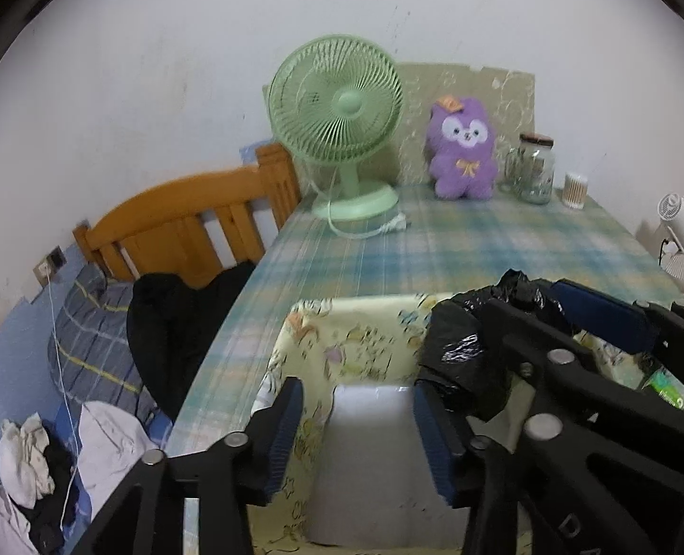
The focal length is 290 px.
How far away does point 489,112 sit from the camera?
50.2 centimetres

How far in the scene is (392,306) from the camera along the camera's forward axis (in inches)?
7.01

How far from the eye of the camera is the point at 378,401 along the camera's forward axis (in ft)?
0.708

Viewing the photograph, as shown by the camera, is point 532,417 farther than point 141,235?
No

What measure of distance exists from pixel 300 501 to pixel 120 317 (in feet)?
2.757

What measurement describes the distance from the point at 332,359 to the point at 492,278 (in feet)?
0.765

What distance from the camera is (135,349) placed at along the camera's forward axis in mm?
590

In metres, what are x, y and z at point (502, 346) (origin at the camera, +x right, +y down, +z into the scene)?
(0.051, 0.021, 0.080)

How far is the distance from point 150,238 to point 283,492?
2.998 feet

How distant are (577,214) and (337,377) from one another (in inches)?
22.28

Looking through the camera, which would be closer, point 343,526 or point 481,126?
point 343,526

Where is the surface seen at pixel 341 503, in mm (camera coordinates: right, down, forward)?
(-2, 152, 154)

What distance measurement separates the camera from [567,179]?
0.453m

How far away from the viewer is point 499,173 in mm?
566

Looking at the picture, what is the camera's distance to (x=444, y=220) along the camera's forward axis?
46.8 centimetres

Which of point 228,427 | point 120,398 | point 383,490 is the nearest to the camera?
point 383,490

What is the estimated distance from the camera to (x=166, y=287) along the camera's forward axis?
670 mm

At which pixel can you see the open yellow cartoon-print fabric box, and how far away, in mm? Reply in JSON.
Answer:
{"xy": [353, 329], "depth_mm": 192}
